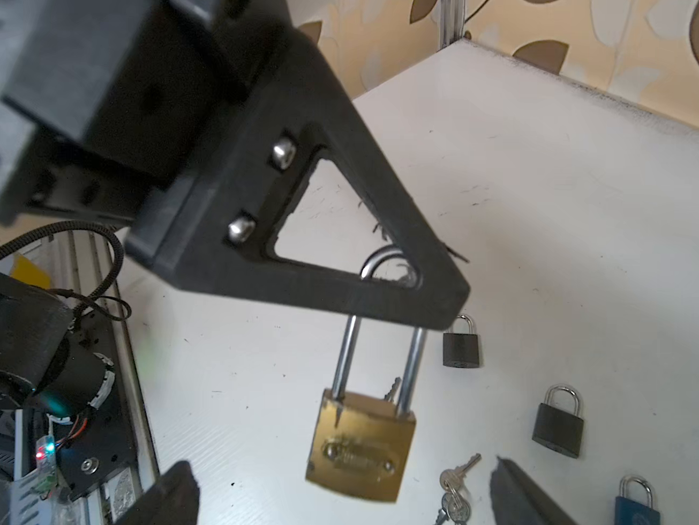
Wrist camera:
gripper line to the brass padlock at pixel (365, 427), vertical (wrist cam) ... Up: 0.2 centimetres.
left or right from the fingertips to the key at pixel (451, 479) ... Right.
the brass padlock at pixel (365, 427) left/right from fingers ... Right: 0.7 centimetres.
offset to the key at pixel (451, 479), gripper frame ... Right: 8.7 centimetres, down: 17.6 centimetres, forward: 12.4 centimetres.
